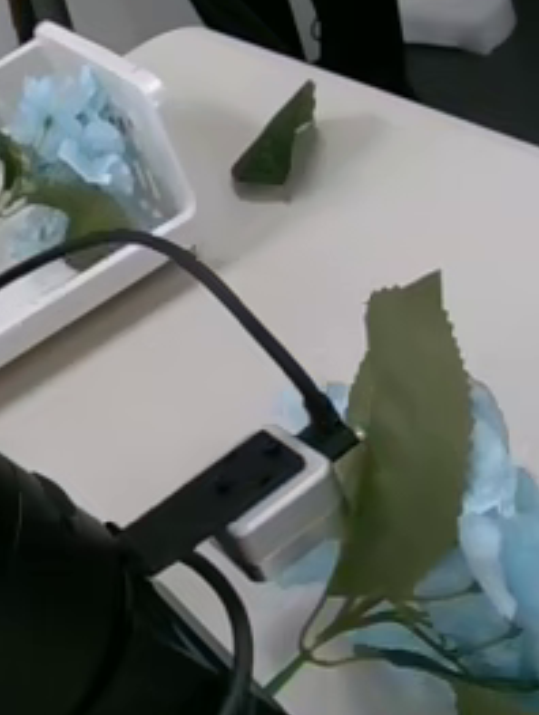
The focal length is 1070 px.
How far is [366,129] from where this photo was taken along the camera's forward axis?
0.78 metres

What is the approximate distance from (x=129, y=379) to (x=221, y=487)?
1.045 ft

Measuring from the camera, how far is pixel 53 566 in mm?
278

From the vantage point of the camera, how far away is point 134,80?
695mm

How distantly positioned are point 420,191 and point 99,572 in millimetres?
453

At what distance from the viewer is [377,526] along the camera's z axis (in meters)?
0.34

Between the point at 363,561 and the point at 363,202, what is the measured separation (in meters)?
0.40

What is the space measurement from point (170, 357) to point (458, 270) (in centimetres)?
17.8

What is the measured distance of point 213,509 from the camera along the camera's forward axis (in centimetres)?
33.5

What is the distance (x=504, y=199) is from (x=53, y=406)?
0.986ft

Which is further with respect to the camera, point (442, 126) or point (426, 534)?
point (442, 126)

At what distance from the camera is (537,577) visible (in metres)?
0.33

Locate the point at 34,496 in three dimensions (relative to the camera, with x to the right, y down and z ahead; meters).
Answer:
(-0.065, 0.038, 0.290)

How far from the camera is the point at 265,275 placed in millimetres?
681

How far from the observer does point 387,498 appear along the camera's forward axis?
33.6cm

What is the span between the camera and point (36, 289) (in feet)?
2.51

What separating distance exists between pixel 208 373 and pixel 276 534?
29.8cm

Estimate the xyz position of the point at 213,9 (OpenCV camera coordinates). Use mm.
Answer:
(-76, -472, 1442)

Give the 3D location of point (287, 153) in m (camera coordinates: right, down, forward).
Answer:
(0.011, -0.143, 0.751)
